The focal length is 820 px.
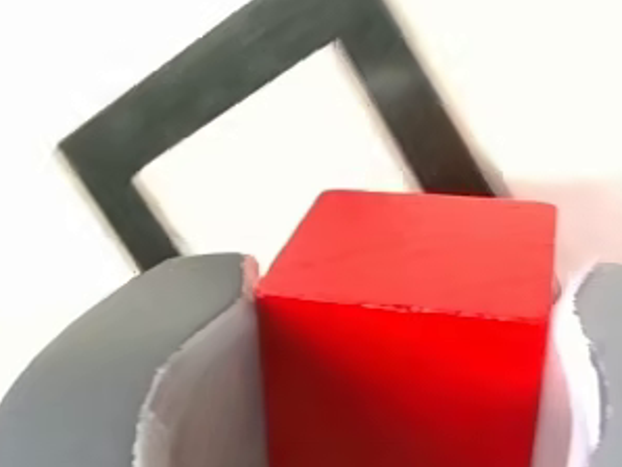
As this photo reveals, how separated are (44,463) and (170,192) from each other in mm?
146

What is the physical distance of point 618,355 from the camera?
0.084 meters

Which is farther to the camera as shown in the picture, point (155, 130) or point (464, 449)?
point (155, 130)

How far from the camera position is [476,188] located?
201 millimetres

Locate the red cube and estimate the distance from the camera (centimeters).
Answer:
(403, 409), 10.6 centimeters

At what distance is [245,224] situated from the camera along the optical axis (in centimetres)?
21.6

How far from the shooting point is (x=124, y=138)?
0.217 meters

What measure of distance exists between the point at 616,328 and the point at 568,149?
112 mm

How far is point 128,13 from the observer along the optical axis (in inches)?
8.13

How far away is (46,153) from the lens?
0.223 metres

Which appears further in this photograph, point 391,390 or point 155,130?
point 155,130

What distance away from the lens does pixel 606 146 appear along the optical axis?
0.191 meters

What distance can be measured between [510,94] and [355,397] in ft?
0.354

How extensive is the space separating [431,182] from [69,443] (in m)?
0.138

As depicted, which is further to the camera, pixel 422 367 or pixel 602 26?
pixel 602 26

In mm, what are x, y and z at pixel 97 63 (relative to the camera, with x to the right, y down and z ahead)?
(-55, -43, 212)

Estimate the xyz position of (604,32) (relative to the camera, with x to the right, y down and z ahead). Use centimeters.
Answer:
(6.3, -4.2, 18.5)

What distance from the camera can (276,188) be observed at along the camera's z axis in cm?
21.2
